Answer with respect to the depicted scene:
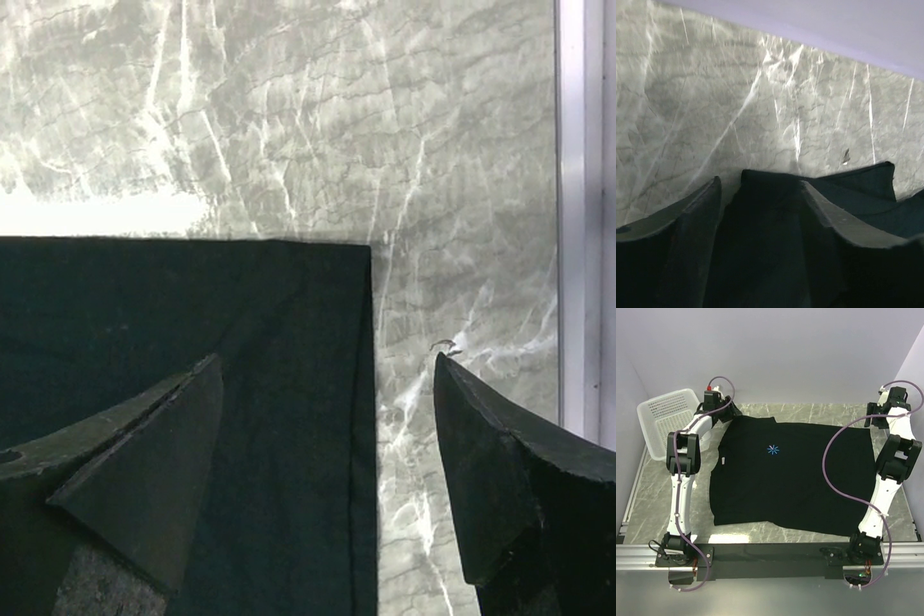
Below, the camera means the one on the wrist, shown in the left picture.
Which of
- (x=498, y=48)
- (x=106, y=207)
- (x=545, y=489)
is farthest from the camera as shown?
(x=106, y=207)

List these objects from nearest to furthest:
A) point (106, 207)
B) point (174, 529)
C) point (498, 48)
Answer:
point (174, 529)
point (498, 48)
point (106, 207)

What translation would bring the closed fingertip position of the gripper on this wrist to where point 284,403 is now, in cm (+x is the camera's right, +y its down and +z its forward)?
(-1.5, 2.2, 6.4)

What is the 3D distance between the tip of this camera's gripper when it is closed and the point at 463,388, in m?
0.047

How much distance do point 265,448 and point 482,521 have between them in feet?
0.454

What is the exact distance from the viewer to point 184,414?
0.381 feet

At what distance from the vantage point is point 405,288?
0.196 m

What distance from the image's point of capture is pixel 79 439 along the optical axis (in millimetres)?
88

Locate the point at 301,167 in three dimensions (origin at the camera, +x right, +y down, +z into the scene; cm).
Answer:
(-0.2, -5.3, 18.9)

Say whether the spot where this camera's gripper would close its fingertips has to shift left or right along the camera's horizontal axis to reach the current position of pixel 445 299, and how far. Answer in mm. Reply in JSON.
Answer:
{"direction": "right", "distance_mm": 48}

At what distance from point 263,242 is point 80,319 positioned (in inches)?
3.29

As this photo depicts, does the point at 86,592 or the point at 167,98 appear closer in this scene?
the point at 86,592

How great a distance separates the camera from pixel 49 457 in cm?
7.8

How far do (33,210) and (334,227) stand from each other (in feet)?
0.391

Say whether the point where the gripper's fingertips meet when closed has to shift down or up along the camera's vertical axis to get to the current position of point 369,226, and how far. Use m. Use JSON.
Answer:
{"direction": "up", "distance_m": 0.049}

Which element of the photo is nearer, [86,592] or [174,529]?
[86,592]

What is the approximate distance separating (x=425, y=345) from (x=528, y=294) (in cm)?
4.5

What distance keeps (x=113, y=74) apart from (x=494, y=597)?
0.656ft

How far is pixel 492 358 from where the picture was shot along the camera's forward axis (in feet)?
0.653

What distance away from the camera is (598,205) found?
0.649 ft

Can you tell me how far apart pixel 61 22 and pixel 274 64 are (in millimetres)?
79

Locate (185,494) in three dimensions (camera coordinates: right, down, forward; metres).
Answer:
(-0.028, 0.043, 0.118)

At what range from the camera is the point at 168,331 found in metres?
0.211

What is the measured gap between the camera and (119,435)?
0.295 ft

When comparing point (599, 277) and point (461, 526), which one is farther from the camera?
point (599, 277)

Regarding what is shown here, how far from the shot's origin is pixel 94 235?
0.205 metres

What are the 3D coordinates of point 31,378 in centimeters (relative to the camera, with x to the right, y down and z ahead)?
(-11.8, 3.0, 22.3)
